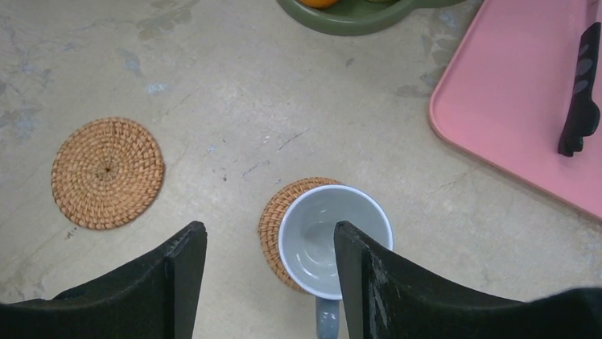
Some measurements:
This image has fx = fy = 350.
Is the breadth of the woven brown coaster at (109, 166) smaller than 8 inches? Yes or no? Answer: yes
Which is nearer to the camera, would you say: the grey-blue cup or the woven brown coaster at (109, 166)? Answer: the grey-blue cup
